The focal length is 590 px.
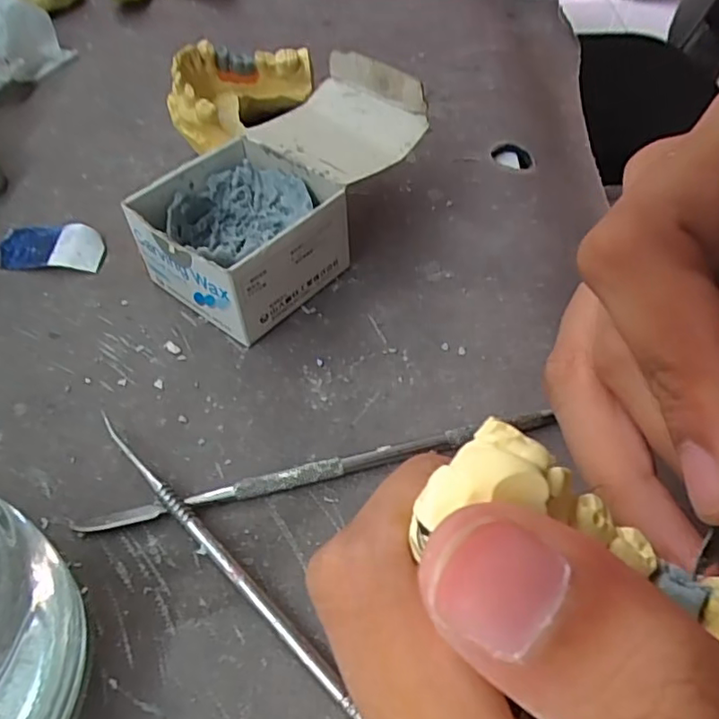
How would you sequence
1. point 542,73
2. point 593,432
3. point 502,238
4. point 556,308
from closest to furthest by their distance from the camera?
point 593,432
point 556,308
point 502,238
point 542,73

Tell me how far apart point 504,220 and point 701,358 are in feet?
0.535

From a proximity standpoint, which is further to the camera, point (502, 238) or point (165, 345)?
point (502, 238)

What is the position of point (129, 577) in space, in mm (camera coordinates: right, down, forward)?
(-60, 57, 155)

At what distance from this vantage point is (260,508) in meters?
0.166

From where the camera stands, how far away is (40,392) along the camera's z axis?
0.192 meters

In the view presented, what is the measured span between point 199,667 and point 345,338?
108mm

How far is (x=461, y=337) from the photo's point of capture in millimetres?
204

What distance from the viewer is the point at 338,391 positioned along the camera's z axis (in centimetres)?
19.2

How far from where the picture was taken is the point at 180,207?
21.2cm

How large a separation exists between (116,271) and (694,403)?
203 mm

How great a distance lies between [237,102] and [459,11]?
184 millimetres

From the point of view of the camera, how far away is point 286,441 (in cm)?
17.9

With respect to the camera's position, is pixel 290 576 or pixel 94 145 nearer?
pixel 290 576

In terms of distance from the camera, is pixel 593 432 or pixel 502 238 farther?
pixel 502 238

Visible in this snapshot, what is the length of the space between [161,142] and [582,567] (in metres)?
0.277

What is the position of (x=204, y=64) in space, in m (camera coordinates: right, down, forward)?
(-0.068, -0.130, 0.261)

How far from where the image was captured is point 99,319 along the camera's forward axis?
21.2 cm

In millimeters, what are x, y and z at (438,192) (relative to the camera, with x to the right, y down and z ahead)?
(34, -72, 254)

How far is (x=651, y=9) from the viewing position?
88.56 inches

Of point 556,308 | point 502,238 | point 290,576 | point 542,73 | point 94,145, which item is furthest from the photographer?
point 542,73

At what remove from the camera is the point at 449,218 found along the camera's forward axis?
0.803 ft

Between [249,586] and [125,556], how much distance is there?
0.037 meters
